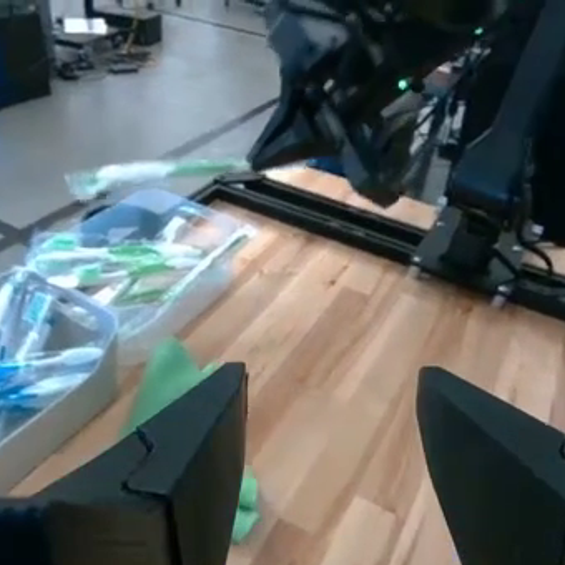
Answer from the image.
Looking down the gripper's axis, how far ahead of the tips is the green cloth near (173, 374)? Measure in metres.
Answer:
0.337
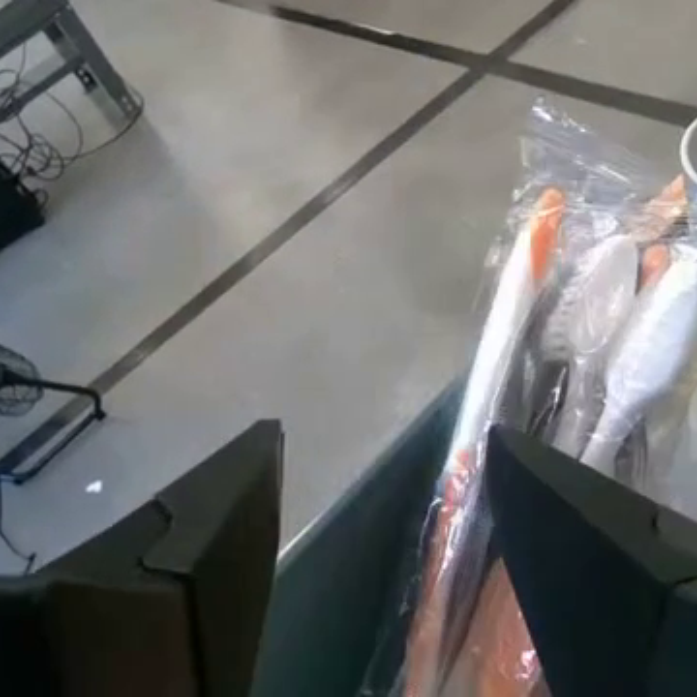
Looking down the gripper's axis, how far ahead of the tips is the toothbrush near (659, 339)? Measure in metres.
Answer:
0.021
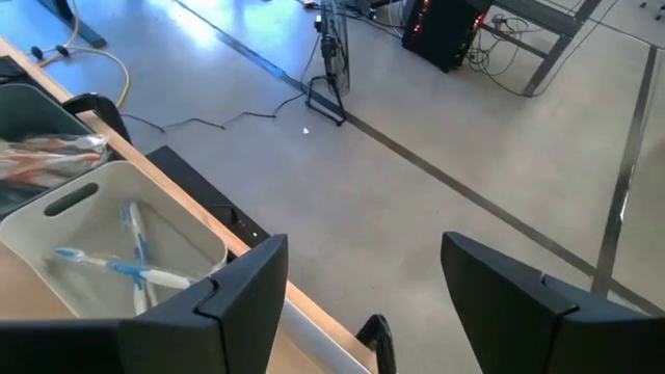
Looking down the gripper's axis, how far ahead of the tips is the toothbrush near (149, 274)? Measure in metres.
Answer:
0.205
